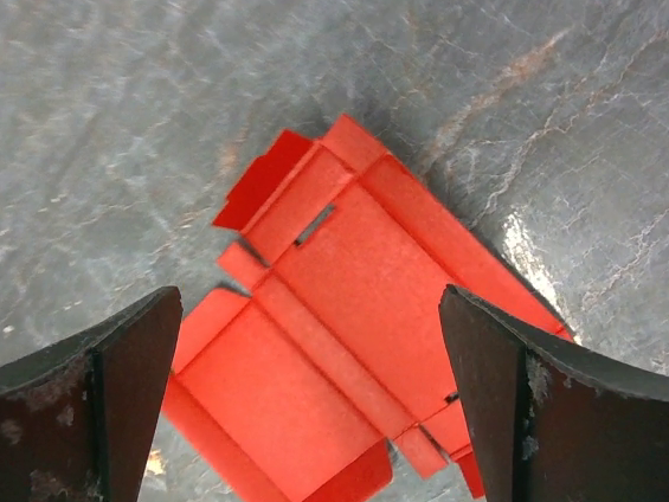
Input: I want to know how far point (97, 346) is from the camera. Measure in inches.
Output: Roughly 3.7 in
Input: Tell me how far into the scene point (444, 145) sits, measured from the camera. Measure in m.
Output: Roughly 0.239 m
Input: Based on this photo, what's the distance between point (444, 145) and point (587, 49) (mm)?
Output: Roughly 76 mm
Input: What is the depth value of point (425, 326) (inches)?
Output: Roughly 10.0 in
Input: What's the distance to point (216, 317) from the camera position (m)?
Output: Roughly 0.289 m
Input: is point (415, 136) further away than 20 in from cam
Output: No
